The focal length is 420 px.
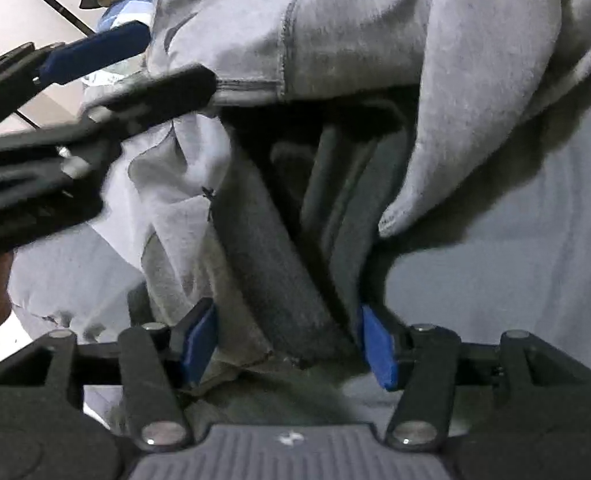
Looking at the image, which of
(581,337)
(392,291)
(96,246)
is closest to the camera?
(581,337)

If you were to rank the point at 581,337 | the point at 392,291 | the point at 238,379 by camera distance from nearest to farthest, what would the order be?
the point at 581,337
the point at 392,291
the point at 238,379

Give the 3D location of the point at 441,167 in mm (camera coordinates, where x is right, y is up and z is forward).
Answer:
(53, 26, 148)

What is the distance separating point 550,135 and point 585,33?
4.6 cm

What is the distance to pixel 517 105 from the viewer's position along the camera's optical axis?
0.13m

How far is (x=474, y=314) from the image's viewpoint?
13.9 cm

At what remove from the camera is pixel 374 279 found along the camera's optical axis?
0.17 m

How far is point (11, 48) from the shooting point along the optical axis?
151.4 cm

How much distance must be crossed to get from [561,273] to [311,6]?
0.14m

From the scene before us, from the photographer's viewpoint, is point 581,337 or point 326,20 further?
point 326,20

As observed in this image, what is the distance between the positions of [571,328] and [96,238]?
0.39m

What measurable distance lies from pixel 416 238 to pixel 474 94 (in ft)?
0.20

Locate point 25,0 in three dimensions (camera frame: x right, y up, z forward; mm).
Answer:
(-1299, 1115, 1512)

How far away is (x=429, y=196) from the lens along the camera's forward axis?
15.5 centimetres

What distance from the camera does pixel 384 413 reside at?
15.0 cm

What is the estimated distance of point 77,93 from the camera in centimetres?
179.5

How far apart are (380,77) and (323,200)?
0.06 m

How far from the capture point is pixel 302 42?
0.17 m

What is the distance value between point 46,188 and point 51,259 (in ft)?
1.34

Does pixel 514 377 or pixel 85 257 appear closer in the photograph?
pixel 514 377

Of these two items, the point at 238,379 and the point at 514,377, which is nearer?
the point at 514,377

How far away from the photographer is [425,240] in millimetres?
165

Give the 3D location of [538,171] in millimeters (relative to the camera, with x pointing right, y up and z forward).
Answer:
(91, 24, 141)
